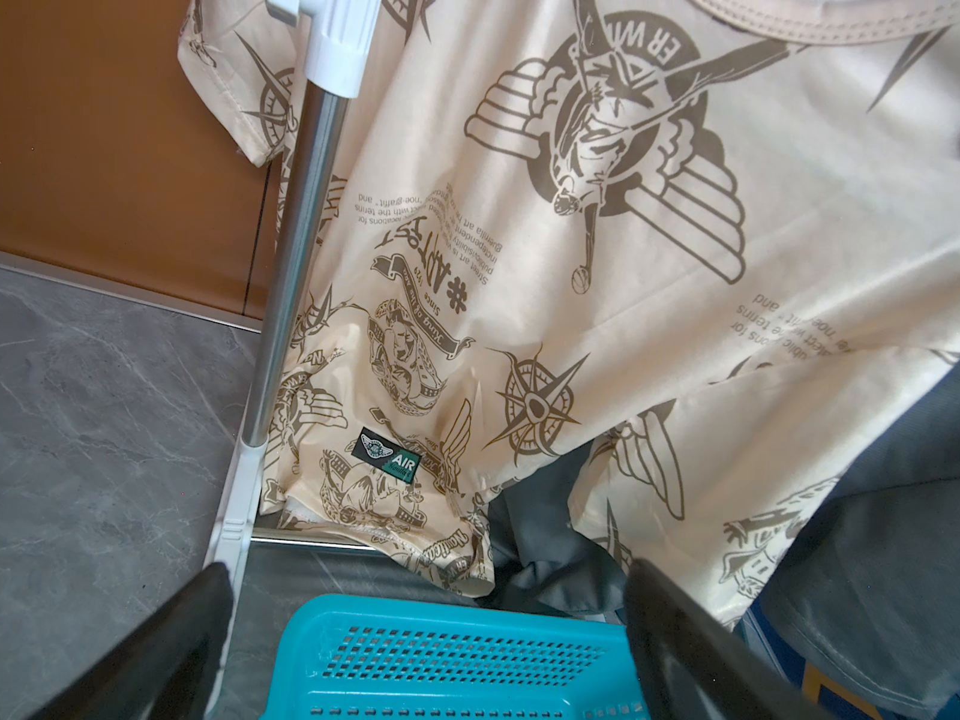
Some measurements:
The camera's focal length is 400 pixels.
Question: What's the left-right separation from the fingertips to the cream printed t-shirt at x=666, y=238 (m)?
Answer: Around 0.121m to the right.

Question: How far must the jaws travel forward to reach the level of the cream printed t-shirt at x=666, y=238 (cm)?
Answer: Estimated 14.7cm.

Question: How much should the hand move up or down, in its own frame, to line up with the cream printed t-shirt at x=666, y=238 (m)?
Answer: It's 0.044m up in the gripper's frame.

